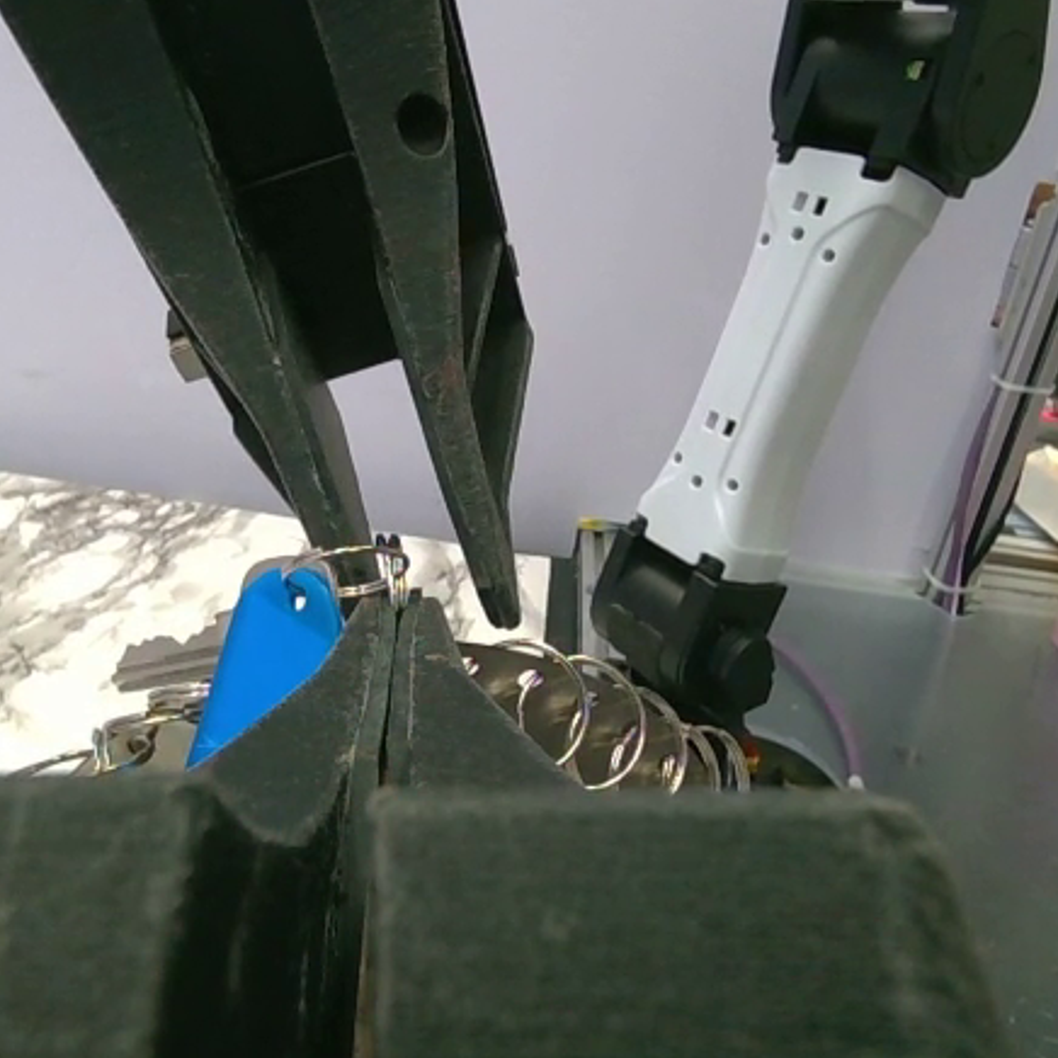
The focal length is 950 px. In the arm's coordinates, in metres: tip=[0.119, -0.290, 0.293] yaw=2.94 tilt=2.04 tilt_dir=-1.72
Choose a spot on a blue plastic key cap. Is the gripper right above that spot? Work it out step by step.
Blue plastic key cap: at (287, 622)
Spot straight below the gripper: below the image
Gap right in the image: about -0.017 m
Gap up in the image: about -0.006 m, ignoring height (the point only appears above the landing spot because of the viewpoint)
Image right, in the arm's axes = (cos(yaw), sin(yaw)) = (cos(2.94), sin(2.94)) = (-0.980, 0.200)
Image up, in the arm's axes = (-sin(yaw), cos(yaw)) = (-0.200, -0.980)
Move = gap right * image right + gap up * image up = -0.017 * (-0.980, 0.200) + (-0.006) * (-0.200, -0.980) = (0.018, 0.002) m
Goal = tip + move = (0.119, -0.290) + (0.018, 0.002) = (0.137, -0.288) m
Distance to move = sqrt(0.018^2 + 0.002^2) = 0.018 m
Lined up (within 0.02 m)? 0.018 < 0.02, so yes
